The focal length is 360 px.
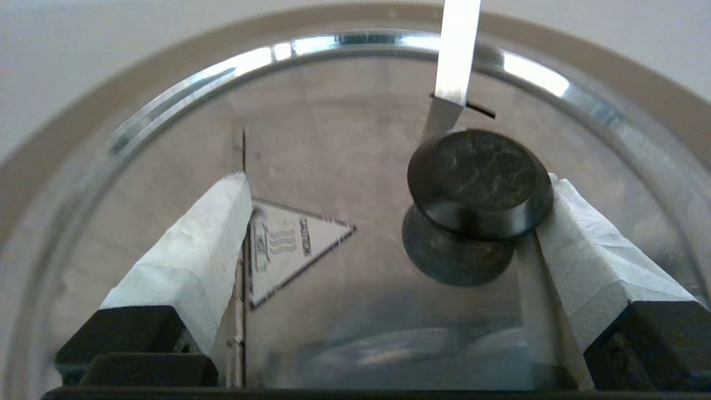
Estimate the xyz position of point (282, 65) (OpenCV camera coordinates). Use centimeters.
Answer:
(-3.9, -7.4, 19.0)

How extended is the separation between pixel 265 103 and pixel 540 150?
0.132m

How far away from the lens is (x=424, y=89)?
18.3 cm

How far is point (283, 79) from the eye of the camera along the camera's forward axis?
0.187 m

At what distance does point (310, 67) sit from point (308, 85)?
0.042 ft

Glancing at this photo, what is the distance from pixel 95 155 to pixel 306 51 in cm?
11.0

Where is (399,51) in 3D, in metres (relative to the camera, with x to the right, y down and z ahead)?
(0.024, -0.084, 0.196)

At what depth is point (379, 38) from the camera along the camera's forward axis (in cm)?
19.6

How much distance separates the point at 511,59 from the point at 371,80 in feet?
0.238

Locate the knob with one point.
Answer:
[477, 177]

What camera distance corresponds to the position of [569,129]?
0.167 meters

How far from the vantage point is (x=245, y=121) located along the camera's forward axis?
0.567 feet

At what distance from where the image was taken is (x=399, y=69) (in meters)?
0.190

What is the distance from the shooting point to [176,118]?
0.169 metres

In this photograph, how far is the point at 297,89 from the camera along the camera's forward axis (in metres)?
0.184
